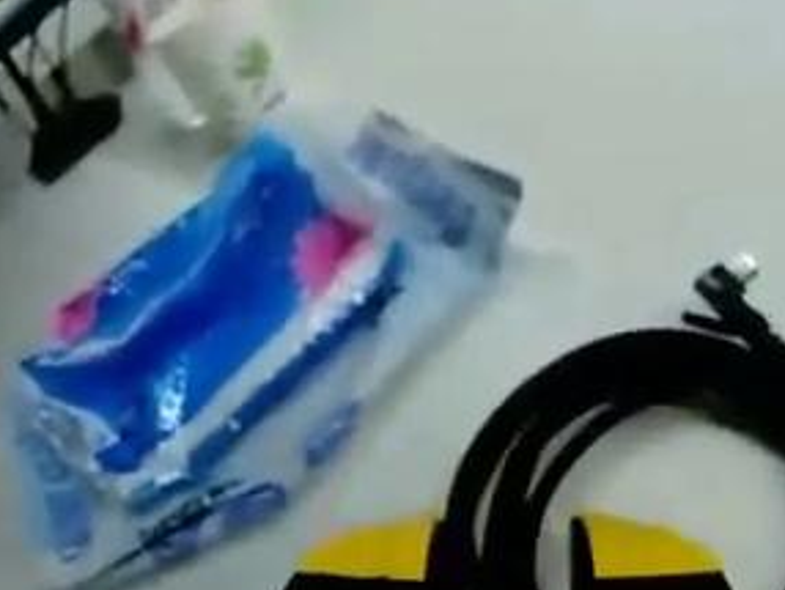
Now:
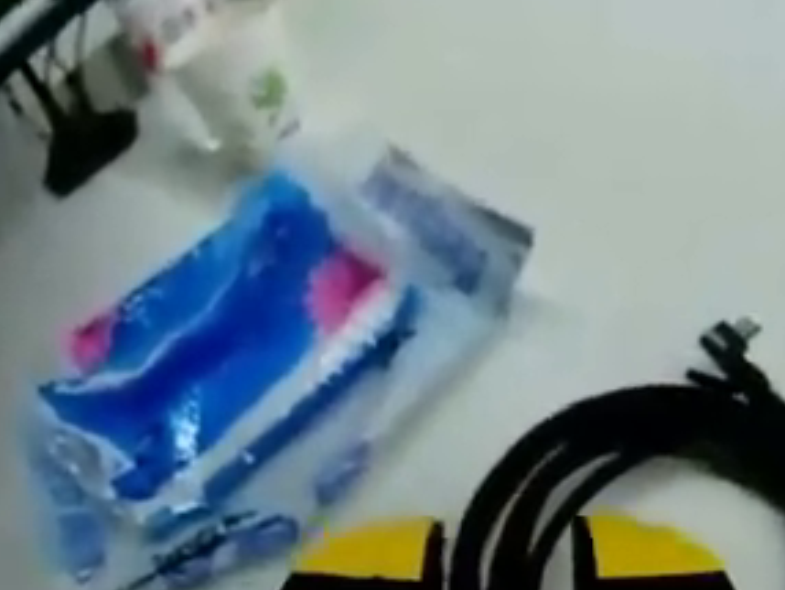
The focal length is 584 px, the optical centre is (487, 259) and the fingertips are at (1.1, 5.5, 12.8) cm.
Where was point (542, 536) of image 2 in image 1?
[539, 484]
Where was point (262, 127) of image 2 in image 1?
[246, 99]
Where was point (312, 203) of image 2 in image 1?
[297, 164]
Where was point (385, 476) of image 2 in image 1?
[375, 435]
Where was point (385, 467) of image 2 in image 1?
[375, 426]
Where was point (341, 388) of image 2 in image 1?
[329, 348]
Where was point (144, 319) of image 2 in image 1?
[128, 290]
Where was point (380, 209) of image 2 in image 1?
[366, 173]
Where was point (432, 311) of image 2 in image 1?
[419, 266]
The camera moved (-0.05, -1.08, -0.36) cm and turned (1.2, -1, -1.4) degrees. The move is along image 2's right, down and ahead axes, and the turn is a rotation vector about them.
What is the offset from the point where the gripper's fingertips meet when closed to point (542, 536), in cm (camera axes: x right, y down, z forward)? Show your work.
Match in image 1: (539, 484)
Lens distortion: too large to triangulate
Depth by eye ≈ 13.5 cm
Right of the camera ≈ 1.4 cm
Down from the camera ≈ 7.0 cm
Offset = (right, down, depth) − fingertips = (1.4, 7.0, 13.5) − (1.1, 5.5, 12.8) = (0.3, 1.5, 0.7) cm
Between the fingers? maybe
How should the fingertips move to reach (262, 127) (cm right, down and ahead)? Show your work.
Match in image 1: (246, 99)
Lens distortion: too large to triangulate
Depth by eye ≈ 28.2 cm
Right of the camera ≈ -11.7 cm
Down from the camera ≈ -6.8 cm
Offset = (right, down, depth) − fingertips = (-11.7, -6.8, 28.2) − (1.1, 5.5, 12.8) = (-12.8, -12.3, 15.4) cm
Between the fingers? no
